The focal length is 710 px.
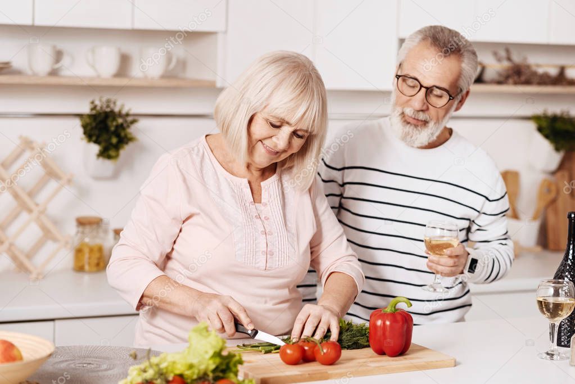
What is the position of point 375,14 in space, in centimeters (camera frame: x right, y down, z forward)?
(32, -64, 254)

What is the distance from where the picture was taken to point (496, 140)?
3148 mm

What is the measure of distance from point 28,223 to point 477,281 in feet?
4.97

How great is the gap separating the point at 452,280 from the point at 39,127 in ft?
4.99

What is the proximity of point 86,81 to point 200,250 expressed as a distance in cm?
105

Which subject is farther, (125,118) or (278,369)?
(125,118)

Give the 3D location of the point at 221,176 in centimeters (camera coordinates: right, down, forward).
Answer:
(-15, -3, 159)

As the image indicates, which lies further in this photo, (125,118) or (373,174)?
(125,118)

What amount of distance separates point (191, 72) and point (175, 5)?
1.12 ft

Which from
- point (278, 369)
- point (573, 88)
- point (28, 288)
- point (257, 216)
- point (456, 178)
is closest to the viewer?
point (278, 369)

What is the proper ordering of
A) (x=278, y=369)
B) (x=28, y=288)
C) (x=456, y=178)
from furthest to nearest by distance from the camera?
(x=28, y=288), (x=456, y=178), (x=278, y=369)

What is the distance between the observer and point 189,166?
1567mm

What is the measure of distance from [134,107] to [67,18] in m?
0.43

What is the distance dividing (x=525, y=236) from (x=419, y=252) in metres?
1.43

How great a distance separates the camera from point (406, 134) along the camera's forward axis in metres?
1.88

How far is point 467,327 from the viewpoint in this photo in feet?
5.62

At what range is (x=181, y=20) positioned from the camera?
2350 mm

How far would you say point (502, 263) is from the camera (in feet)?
6.18

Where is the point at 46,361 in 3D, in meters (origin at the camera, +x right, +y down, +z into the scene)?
(-0.42, 0.30, 1.24)

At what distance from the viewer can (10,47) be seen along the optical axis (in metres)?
2.42

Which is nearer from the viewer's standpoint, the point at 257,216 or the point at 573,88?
the point at 257,216

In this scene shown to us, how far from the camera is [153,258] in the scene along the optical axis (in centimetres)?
154

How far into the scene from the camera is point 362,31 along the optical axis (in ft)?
8.33
